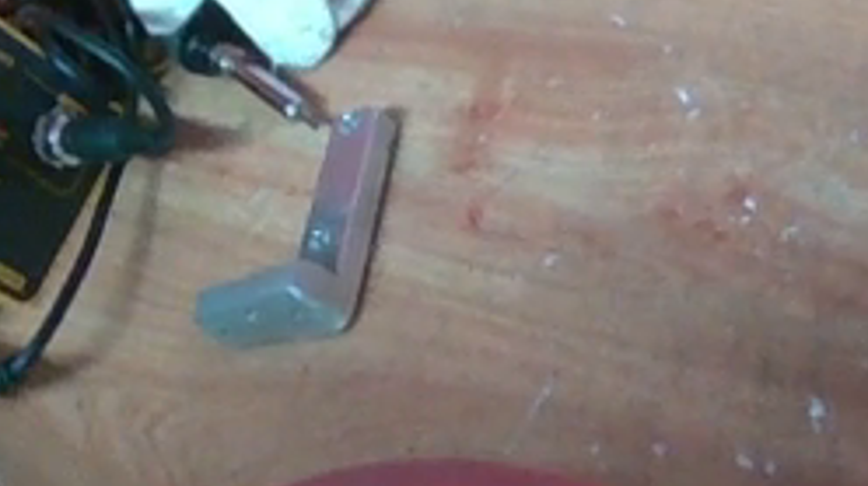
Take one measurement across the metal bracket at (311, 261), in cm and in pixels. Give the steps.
True size ~ 7.3 cm
Edges: (245, 349), (397, 148)
Size in pixels = sqrt((397 - 245)**2 + (349 - 148)**2) = 252 px
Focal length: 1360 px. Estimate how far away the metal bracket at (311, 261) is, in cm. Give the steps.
Depth = focal length * true size / size in pixels = 1360 * 7.3 / 252 = 39.4 cm
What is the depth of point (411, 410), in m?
0.345
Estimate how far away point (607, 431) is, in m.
0.308
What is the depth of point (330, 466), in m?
0.350
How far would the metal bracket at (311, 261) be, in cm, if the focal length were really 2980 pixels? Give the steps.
Depth = focal length * true size / size in pixels = 2980 * 7.3 / 252 = 86.3 cm
